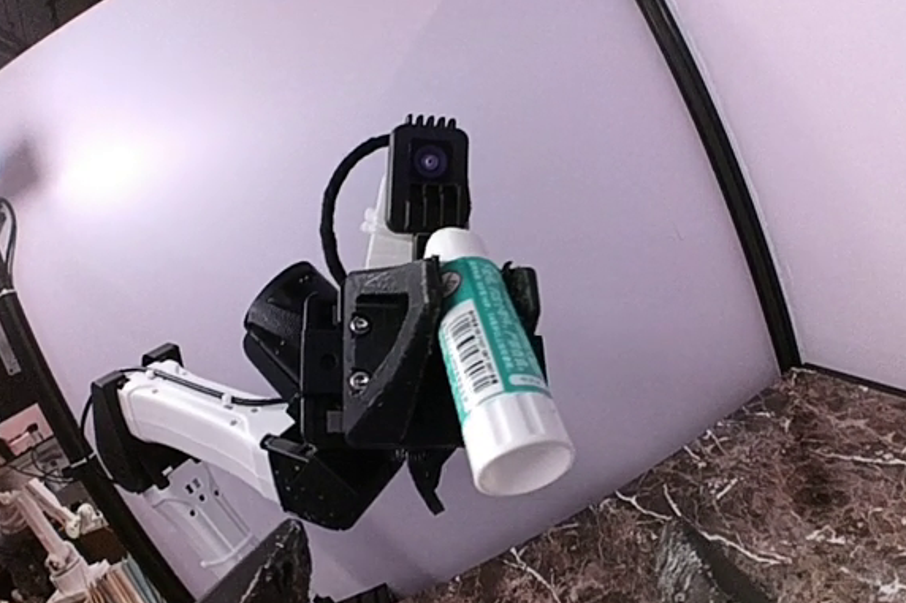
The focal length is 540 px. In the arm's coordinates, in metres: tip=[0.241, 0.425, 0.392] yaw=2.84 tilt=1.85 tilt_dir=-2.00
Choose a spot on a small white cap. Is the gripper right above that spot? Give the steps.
Small white cap: at (518, 447)
Where the gripper would land: below the image
Gap right in the image ≈ 0.013 m
Gap up in the image ≈ 0.012 m
Image right, in the arm's axes = (cos(yaw), sin(yaw)) = (cos(2.84), sin(2.84)) = (-0.955, 0.297)
Image up, in the arm's axes = (-sin(yaw), cos(yaw)) = (-0.297, -0.955)
Move = gap right × image right + gap up × image up = 0.013 × (-0.955, 0.297) + 0.012 × (-0.297, -0.955) = (-0.016, -0.008) m
Goal = tip + move = (0.241, 0.425) + (-0.016, -0.008) = (0.225, 0.417) m
Length of the move = √((-0.016)² + (-0.008)²) = 0.018 m
Lined up (within 0.02 m)? 0.018 < 0.02, so yes
